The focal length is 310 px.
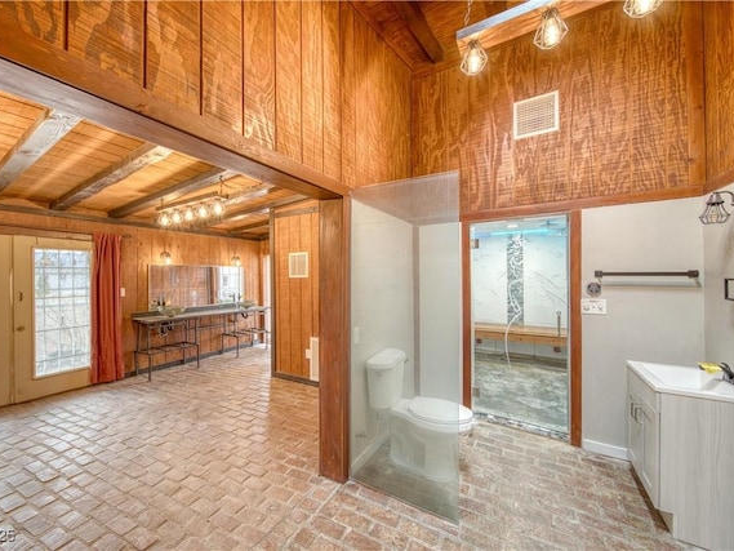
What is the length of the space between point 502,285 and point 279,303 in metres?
3.69

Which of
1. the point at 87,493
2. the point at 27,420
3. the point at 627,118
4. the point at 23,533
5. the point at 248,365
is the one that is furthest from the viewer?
the point at 248,365

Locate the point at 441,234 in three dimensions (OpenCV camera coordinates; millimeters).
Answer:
(480, -269, 2036)

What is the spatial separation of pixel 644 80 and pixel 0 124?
480cm

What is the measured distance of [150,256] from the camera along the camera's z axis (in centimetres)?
497

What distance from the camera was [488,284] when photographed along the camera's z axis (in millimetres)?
5439

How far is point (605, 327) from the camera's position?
2.60m

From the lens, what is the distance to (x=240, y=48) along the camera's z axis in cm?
150

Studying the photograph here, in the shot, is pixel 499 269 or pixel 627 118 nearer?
pixel 627 118

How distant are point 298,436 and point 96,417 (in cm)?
232

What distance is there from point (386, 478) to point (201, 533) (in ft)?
3.86

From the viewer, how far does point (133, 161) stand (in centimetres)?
254

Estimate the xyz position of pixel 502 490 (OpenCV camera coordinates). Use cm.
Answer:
(91, 146, 213)

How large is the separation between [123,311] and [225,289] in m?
1.84

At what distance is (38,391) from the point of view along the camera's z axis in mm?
3696

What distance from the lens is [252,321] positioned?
6785mm

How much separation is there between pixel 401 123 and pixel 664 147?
2.13m

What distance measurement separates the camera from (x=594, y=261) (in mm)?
2634

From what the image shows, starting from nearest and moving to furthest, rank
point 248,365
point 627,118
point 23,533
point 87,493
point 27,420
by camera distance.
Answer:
point 23,533 < point 87,493 < point 627,118 < point 27,420 < point 248,365

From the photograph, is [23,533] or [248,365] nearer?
[23,533]

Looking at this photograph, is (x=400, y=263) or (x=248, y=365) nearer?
(x=400, y=263)

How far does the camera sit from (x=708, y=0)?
90.5 inches

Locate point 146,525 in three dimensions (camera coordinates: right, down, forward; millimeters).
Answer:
(-1332, 1505, 1802)
